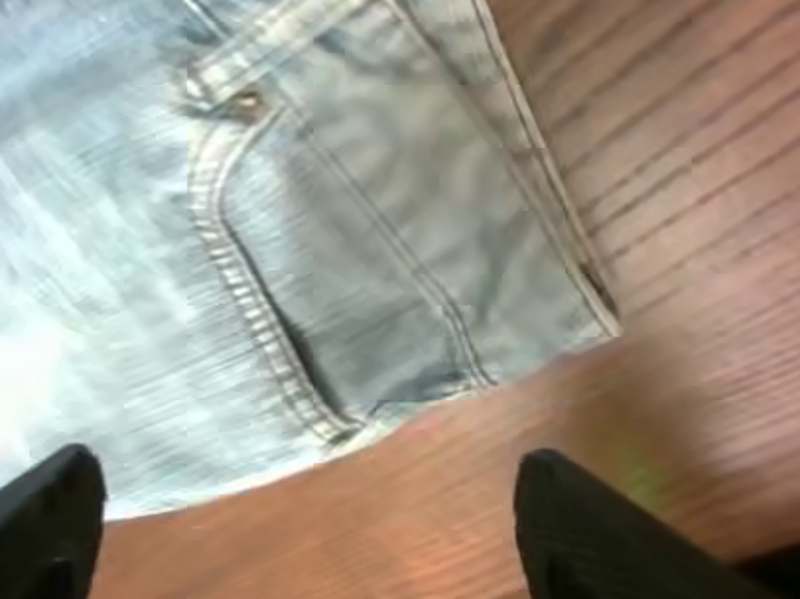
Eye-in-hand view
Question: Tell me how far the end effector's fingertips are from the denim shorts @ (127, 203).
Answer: 0.115 m.

